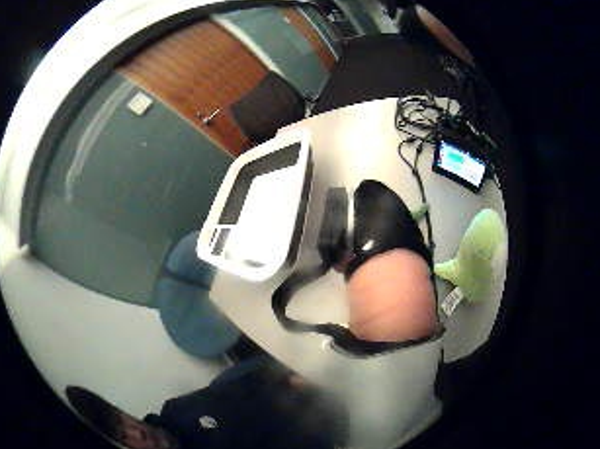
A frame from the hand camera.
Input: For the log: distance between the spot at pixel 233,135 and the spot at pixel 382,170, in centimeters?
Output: 130.2
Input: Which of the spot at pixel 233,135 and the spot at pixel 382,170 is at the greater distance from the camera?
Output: spot at pixel 233,135
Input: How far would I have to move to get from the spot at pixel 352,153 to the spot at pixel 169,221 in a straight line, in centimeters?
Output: 125.3
